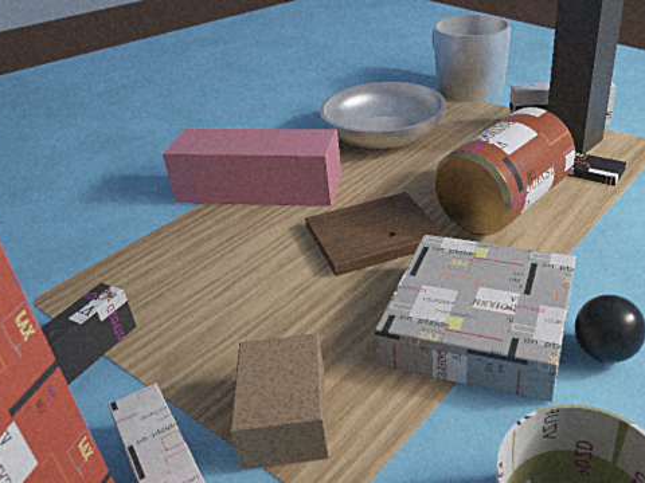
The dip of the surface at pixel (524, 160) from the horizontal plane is 48°.
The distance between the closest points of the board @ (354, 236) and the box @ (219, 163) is 23 mm.
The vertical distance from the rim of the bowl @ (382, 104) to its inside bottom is 30 mm.
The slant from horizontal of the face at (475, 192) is 90°.
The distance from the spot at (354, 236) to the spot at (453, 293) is 127 mm.
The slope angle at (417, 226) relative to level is 0°.
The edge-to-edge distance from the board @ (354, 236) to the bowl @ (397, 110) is 77 mm.
